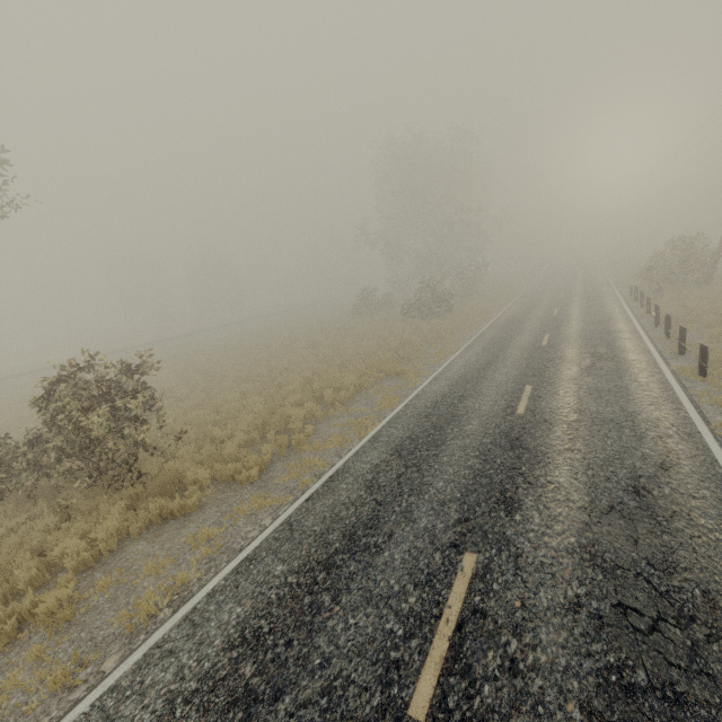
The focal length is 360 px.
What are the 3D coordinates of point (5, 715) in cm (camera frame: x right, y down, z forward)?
(-435, 434, 441)

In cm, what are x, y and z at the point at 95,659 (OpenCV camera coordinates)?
(-366, 411, 497)

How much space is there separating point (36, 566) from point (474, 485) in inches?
328

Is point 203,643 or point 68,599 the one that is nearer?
point 203,643

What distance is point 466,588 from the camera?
479cm

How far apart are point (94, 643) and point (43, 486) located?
629 cm

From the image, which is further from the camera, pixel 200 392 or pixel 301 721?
pixel 200 392

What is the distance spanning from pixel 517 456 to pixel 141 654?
7.08m

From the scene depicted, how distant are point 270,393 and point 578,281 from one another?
34.7 metres

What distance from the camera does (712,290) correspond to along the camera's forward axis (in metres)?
21.2

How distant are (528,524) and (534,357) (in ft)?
32.3

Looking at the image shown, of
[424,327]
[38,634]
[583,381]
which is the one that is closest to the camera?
[38,634]

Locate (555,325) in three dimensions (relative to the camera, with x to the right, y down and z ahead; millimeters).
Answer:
(10225, -1867, 18969)

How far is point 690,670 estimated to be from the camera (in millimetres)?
3580

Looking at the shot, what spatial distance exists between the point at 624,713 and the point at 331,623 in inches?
122

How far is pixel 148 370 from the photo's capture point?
32.7 feet

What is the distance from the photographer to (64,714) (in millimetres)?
4238

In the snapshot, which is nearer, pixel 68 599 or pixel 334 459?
pixel 68 599

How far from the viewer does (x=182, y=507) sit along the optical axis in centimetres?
802

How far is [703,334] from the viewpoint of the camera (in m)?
14.5

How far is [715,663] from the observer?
11.8 feet

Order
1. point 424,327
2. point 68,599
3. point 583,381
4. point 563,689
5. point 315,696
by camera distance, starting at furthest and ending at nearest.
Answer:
point 424,327 > point 583,381 > point 68,599 > point 315,696 > point 563,689
